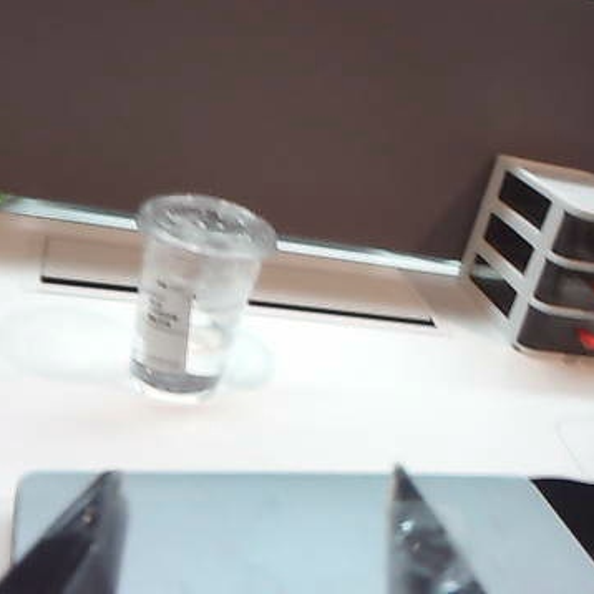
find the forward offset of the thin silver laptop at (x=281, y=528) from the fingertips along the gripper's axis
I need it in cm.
about 20.1 cm

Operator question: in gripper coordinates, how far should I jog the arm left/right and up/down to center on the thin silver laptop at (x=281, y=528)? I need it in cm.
1.8 cm left / 26.8 cm down

